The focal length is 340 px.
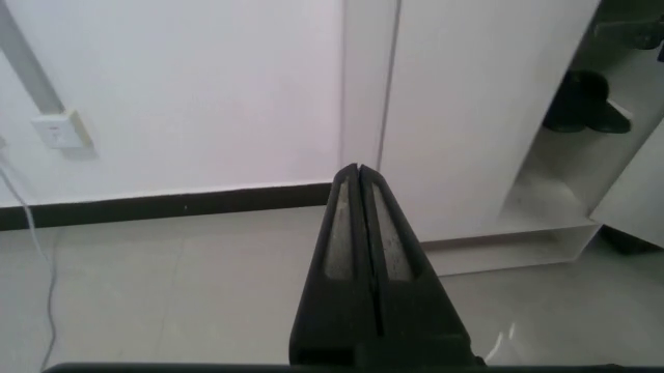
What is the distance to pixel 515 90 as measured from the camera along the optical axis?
0.44m

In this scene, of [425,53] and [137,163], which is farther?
[137,163]

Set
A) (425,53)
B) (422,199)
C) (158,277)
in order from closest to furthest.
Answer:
(425,53) → (422,199) → (158,277)

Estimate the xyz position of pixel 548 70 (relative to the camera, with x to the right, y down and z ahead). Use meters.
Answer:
(0.284, -0.154, 0.430)

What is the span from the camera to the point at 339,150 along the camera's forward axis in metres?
0.76

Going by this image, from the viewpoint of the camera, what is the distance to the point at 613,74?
59.3 cm

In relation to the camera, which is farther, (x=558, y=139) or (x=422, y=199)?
(x=558, y=139)

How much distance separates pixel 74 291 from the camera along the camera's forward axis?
663mm

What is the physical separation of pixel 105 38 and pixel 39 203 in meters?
0.41

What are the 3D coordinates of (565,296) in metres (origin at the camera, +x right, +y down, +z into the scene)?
(0.503, 0.228, 0.701)

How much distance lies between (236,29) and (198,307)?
52.1 centimetres

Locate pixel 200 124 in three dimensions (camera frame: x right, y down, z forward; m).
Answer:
(-0.257, -0.130, 0.673)

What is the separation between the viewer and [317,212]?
81.3cm

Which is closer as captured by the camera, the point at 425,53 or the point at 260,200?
the point at 425,53

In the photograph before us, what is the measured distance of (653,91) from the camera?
0.53 meters

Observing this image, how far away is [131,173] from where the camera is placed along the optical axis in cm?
71.2

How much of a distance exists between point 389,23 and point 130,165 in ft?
1.98

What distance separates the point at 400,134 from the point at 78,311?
0.68 metres

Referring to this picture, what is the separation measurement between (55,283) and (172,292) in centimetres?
24.3

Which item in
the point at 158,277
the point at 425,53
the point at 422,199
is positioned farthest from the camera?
the point at 158,277

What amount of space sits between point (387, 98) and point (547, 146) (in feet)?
1.83

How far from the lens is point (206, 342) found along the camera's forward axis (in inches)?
23.80

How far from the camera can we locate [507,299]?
69.0cm
